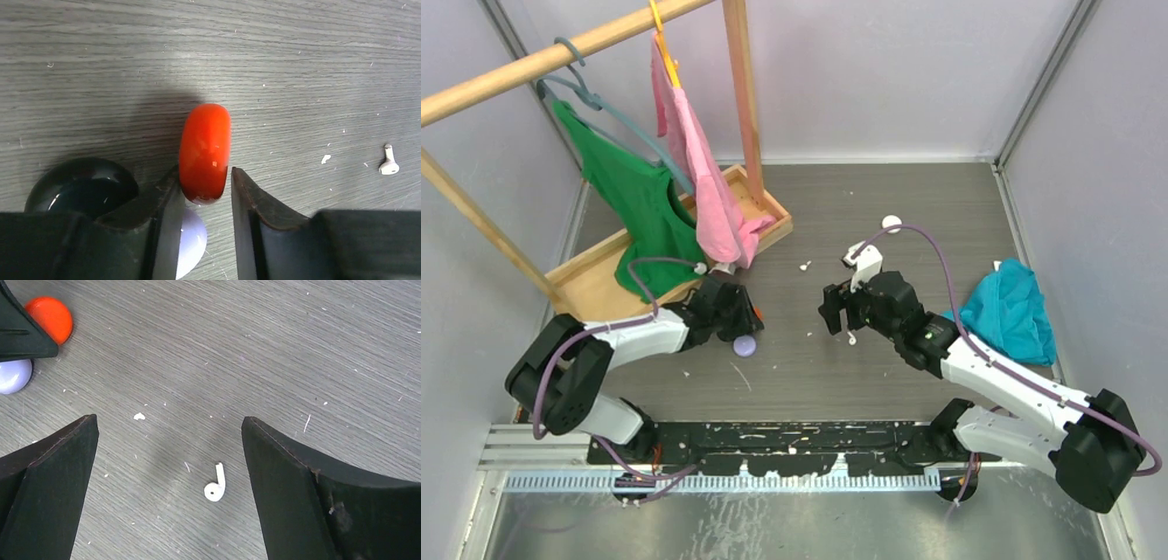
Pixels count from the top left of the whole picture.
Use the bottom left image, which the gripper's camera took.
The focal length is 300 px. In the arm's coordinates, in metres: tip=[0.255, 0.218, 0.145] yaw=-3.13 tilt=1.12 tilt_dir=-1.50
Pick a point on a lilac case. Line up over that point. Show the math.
Lilac case: at (8, 376)
Spot straight below the gripper: (188, 440)
Gap right in the image ≈ -0.174 m
Gap up in the image ≈ 0.062 m
Image right, in the arm's axes = (cos(yaw), sin(yaw)) = (cos(-3.13), sin(-3.13)) = (-1.000, -0.012)
Image up, in the arm's axes = (-sin(yaw), cos(yaw)) = (0.012, -1.000)
Move = gap right × image right + gap up × image up = -0.174 × (-1.000, -0.012) + 0.062 × (0.012, -1.000) = (0.175, -0.060) m
New position = tip + move = (0.255, 0.218) + (0.175, -0.060) = (0.430, 0.158) m
Length of the move = √(0.175² + (-0.060)²) = 0.185 m
Lined up to begin with (within 0.02 m)? 0.185 ≥ 0.02, so no
